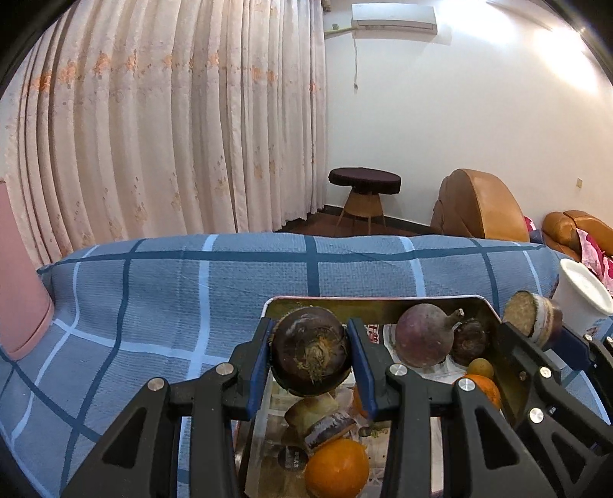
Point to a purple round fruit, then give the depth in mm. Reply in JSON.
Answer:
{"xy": [422, 337], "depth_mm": 151}

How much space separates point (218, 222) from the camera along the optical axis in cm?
127.5

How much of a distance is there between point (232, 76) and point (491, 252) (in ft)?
4.690

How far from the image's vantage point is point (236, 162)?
4.043 feet

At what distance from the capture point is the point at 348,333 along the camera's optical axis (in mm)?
109

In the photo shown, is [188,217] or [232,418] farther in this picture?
[188,217]

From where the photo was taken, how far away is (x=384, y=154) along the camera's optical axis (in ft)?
6.887

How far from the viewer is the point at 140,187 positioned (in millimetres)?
806

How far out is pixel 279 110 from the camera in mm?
1485

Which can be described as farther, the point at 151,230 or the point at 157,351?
the point at 151,230

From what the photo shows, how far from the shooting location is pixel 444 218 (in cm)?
150.1

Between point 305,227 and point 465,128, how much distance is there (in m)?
1.877

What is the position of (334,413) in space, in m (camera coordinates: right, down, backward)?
(0.015, 0.085, -0.115)

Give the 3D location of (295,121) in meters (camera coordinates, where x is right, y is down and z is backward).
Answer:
(-0.112, -1.183, -1.697)

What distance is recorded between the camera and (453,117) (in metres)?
1.593

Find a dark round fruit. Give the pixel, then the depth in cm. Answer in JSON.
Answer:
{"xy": [311, 353], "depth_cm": 9.4}

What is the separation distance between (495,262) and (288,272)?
24.6 centimetres

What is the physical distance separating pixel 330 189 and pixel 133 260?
95.71 inches

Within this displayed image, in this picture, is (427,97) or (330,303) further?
(427,97)

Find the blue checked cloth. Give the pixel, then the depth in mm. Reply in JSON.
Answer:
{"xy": [172, 287], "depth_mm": 208}
